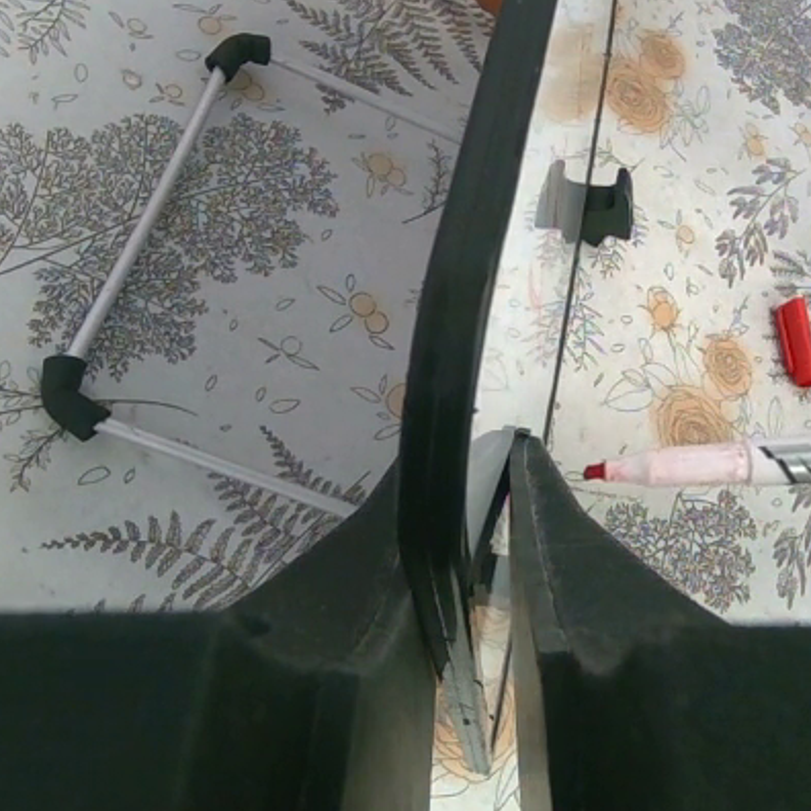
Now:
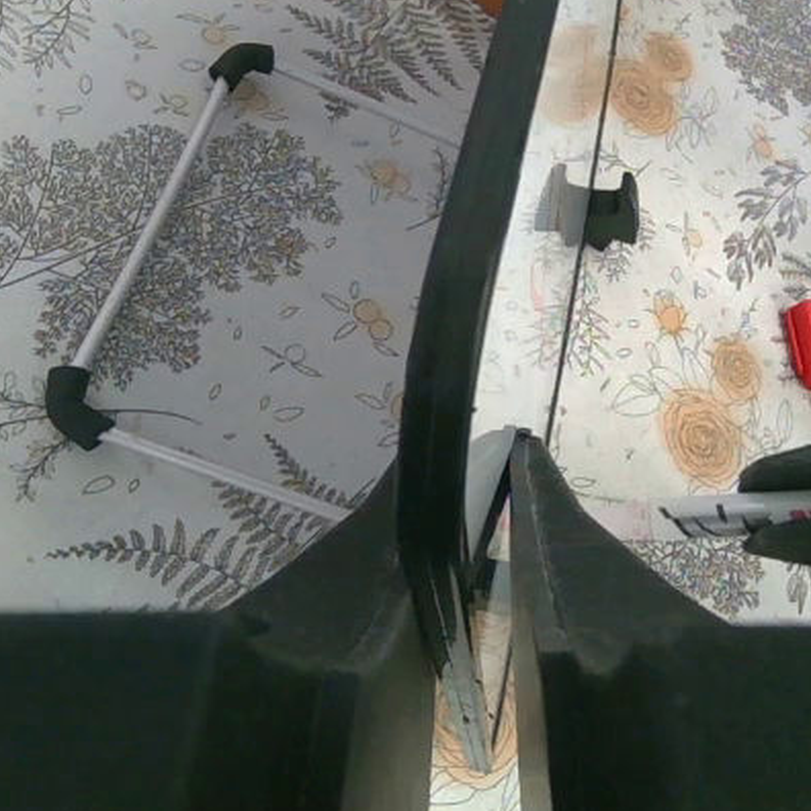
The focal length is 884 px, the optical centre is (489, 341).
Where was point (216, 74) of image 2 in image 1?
[212, 65]
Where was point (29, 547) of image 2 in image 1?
[23, 538]
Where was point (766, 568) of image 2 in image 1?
[757, 563]
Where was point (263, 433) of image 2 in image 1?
[258, 424]
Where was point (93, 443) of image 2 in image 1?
[88, 433]
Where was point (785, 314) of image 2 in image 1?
[776, 311]
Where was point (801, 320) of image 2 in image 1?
[792, 318]
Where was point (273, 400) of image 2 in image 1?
[269, 392]
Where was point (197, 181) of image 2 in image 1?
[193, 171]
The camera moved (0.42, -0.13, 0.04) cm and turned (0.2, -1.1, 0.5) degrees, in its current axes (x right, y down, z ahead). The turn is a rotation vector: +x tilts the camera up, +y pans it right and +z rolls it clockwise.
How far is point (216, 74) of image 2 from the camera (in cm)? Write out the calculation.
In image 1: (212, 65)
Lens distortion: small
Corrected for the turn = (212, 65) rotated by (-0.2, 1.1, -0.5) degrees = (228, 72)
Shift in x = 228 - 216 = 12 px
Pixels from centre = 228 - 489 = -261 px
Depth = (focal length * move right - pixels from centre * move ahead) / shift = (884 * 0.42 - (-261) * 0.04) / 12 = (371.28 - (-10.44)) / 12 = 381.72 / 12 = 31.8 cm
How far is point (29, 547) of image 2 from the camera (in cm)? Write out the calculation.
In image 1: (23, 538)
Lens distortion: small
Corrected for the turn = (23, 538) rotated by (-0.2, 1.1, -0.5) degrees = (46, 543)
Shift in x = 46 - 29 = 17 px
Pixels from centre = 46 - 489 = -443 px
Depth = (focal length * move right - pixels from centre * move ahead) / shift = (884 * 0.42 - (-443) * 0.04) / 17 = (371.28 - (-17.72)) / 17 = 389 / 17 = 22.9 cm
